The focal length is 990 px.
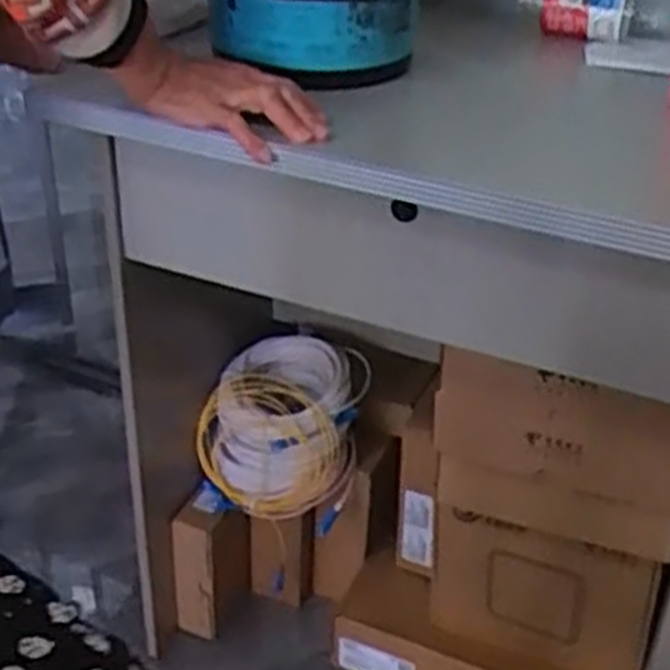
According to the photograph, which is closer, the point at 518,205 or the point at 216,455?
the point at 518,205

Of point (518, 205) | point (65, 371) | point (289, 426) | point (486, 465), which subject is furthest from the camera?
point (65, 371)

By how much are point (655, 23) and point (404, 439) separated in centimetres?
58.7

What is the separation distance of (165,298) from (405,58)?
379mm

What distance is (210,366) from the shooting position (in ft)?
3.95

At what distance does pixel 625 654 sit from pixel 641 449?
31.3 centimetres

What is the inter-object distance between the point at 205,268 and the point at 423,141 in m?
0.29

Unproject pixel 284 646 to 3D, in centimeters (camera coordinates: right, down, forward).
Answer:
(-6.7, 41.8, 134.8)

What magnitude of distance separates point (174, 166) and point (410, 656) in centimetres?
69.9

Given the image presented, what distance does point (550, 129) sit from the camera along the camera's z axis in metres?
1.09

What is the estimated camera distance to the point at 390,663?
1254mm

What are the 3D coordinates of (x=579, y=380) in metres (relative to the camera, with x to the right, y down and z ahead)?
(0.227, 0.042, 0.913)

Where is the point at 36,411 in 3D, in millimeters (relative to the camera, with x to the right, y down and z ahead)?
(-559, 144, 1899)

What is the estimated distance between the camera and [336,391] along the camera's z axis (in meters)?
1.22

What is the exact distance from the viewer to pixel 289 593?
139.0 cm

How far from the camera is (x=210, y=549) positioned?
129.8 cm

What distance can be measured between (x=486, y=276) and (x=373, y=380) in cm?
46.3

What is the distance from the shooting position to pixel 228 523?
1.28m

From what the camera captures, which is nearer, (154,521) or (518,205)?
(518,205)

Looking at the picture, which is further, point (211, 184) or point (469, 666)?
point (469, 666)

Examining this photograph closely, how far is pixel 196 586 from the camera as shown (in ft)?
4.36

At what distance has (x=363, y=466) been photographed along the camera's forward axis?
130.6 centimetres

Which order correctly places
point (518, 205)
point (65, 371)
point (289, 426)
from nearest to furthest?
point (518, 205), point (289, 426), point (65, 371)
